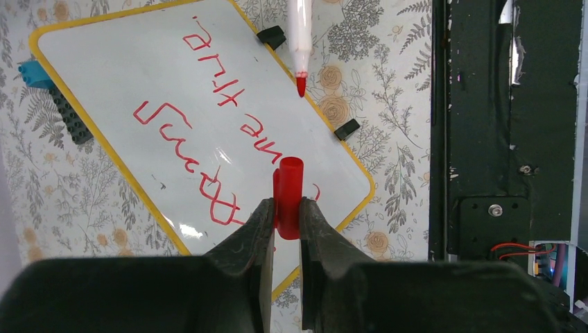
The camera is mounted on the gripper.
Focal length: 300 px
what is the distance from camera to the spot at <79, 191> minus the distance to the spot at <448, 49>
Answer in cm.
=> 16.4 centimetres.
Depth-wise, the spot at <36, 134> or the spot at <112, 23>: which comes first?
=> The spot at <112, 23>.
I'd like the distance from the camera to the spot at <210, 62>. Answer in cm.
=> 30.9 centimetres.
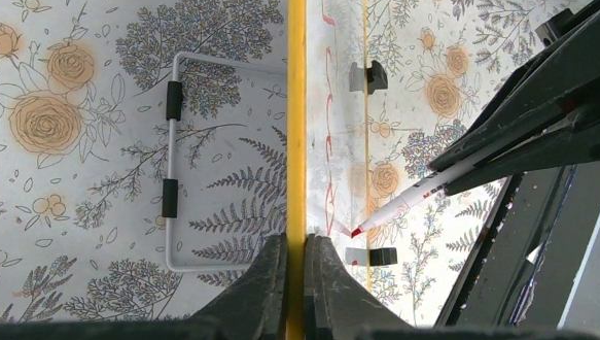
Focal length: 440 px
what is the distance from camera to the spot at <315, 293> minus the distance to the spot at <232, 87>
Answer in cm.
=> -24.1 centimetres.
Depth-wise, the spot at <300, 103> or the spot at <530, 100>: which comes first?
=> The spot at <300, 103>.
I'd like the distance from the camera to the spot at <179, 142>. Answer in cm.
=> 31.2 centimetres.
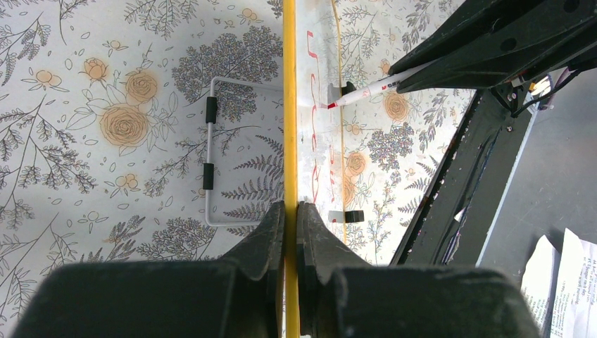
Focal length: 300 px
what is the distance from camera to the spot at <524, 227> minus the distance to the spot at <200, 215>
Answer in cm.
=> 20.9 centimetres.
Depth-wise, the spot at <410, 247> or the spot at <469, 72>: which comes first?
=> The spot at <469, 72>.
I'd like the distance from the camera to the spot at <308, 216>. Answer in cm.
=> 11.9 centimetres.
